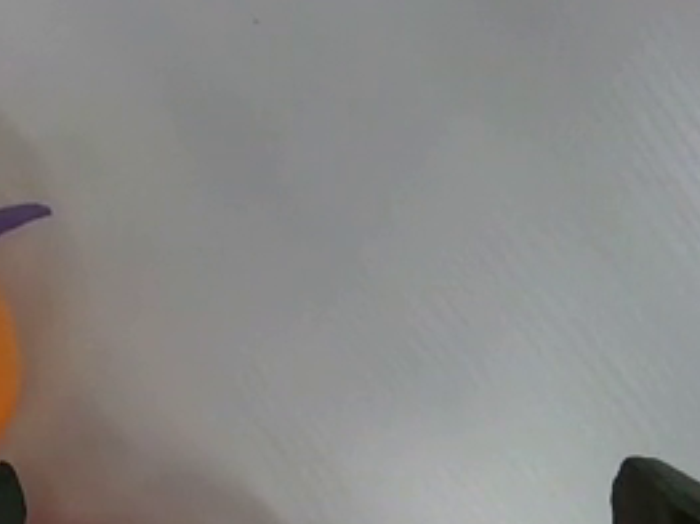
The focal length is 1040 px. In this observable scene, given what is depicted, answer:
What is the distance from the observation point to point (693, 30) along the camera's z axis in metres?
0.368

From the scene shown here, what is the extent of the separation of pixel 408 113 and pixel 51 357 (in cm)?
15.2

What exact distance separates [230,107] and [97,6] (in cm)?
5.8

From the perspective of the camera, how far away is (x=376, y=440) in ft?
1.198

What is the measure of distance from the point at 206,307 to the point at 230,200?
0.125 ft

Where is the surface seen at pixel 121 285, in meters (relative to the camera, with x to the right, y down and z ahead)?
(-0.081, 0.009, 0.366)

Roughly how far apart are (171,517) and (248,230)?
0.106 m

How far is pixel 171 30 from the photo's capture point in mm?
367

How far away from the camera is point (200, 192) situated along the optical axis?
36.6 cm

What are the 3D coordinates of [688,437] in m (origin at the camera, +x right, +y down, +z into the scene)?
(0.118, 0.062, 0.365)

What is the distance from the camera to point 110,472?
364 millimetres

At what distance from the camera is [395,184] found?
367 millimetres

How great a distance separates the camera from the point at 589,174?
0.367 meters

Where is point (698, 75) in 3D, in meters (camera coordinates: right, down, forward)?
(0.119, -0.063, 0.368)

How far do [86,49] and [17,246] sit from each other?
73 millimetres

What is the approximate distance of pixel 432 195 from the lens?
0.367 m

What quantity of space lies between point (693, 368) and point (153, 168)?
201 mm

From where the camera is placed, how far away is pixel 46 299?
1.200 ft
